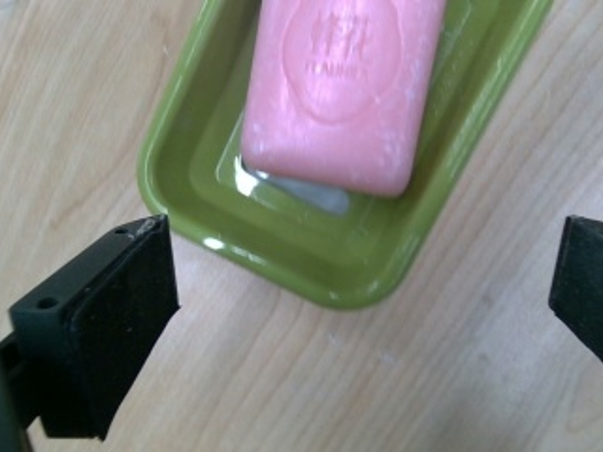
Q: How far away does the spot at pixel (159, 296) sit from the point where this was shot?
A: 9 cm
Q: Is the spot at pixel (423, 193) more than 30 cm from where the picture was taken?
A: nope
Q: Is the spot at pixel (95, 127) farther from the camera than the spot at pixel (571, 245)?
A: yep
